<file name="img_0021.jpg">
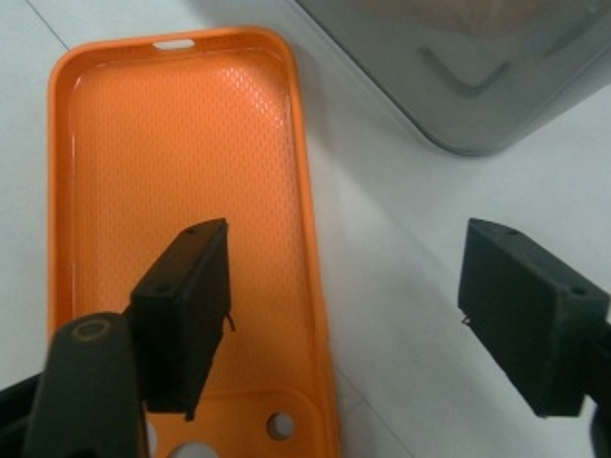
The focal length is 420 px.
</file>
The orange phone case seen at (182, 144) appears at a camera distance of 13.0cm.
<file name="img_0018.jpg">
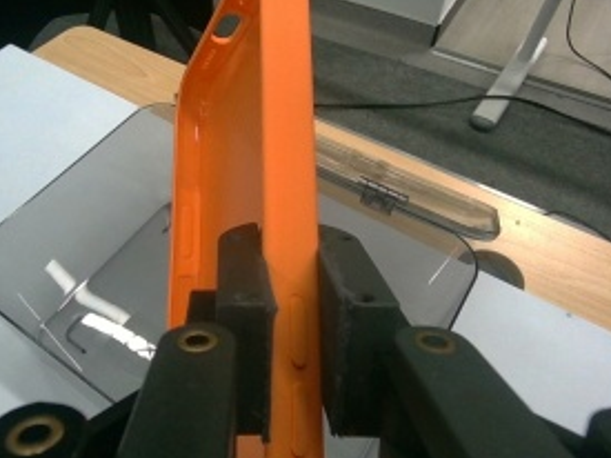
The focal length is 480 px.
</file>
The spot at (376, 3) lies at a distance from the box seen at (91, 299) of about 159.3cm.
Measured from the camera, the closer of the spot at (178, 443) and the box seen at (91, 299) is the spot at (178, 443).
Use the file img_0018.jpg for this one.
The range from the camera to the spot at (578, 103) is 156.4cm.
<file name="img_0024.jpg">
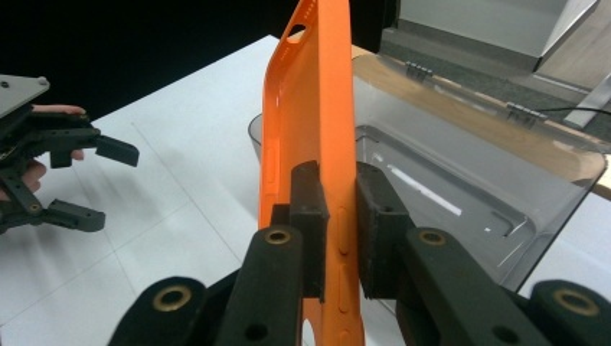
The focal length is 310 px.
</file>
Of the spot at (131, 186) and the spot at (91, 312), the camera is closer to the spot at (91, 312).
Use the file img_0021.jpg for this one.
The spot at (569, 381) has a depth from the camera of 6.4cm.
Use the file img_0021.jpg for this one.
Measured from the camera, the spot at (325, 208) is 12.9cm away.
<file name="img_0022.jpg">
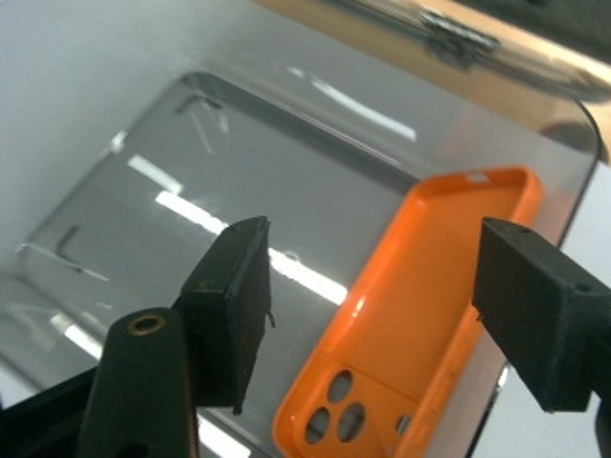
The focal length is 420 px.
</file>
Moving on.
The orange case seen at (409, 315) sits 20.5cm from the camera.
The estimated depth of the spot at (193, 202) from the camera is 24.4cm.
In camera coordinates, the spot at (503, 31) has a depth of 29.8cm.
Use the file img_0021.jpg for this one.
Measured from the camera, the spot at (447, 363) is 12.2cm away.
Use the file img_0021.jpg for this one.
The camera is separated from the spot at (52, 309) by 11.6cm.
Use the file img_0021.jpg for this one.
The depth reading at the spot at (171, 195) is 12.8cm.
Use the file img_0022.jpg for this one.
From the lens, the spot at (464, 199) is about 21.6cm away.
